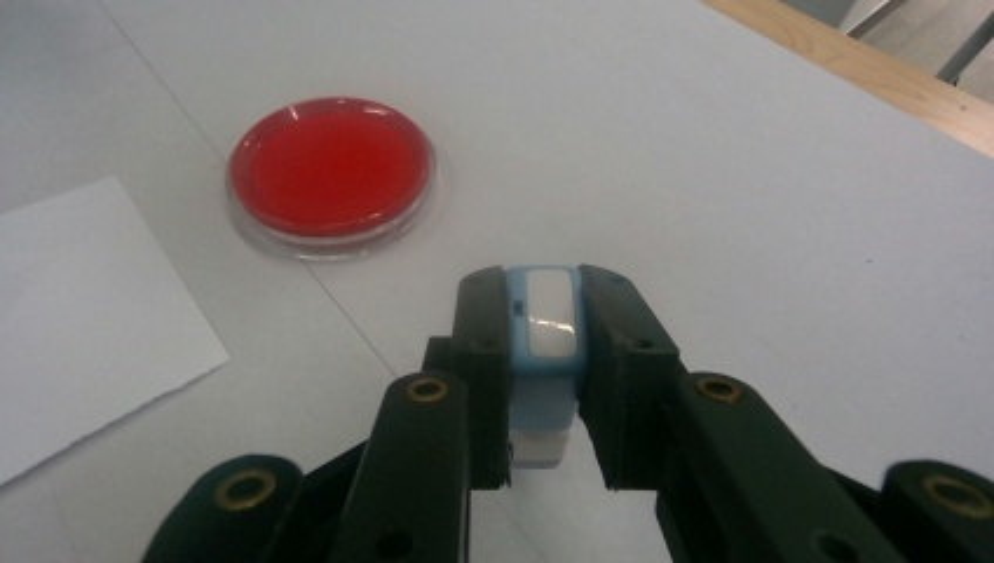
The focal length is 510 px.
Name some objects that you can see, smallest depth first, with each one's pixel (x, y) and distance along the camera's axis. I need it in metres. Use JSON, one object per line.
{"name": "white paper sheet", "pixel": [97, 322], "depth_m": 0.167}
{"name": "red petri dish", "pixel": [331, 177], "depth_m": 0.196}

